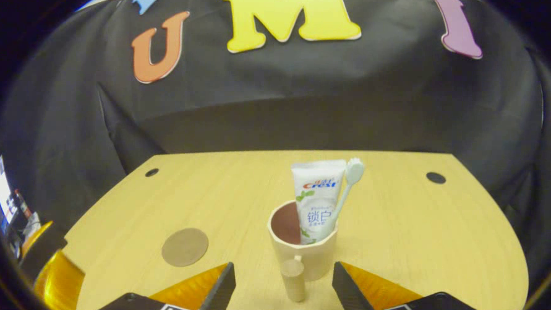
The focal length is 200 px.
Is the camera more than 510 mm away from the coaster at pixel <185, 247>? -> No.
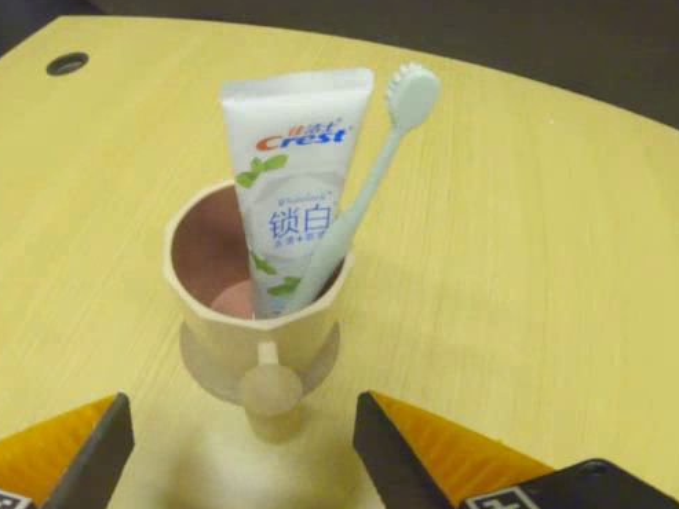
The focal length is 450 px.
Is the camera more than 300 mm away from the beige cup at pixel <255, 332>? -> No.
